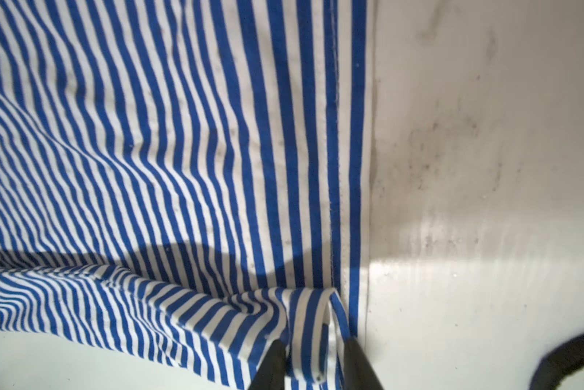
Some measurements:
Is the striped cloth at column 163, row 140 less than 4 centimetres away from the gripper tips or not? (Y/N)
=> N
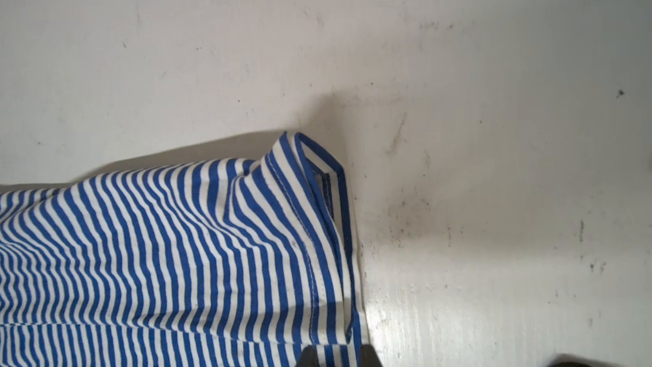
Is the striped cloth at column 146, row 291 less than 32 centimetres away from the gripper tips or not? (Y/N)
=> Y
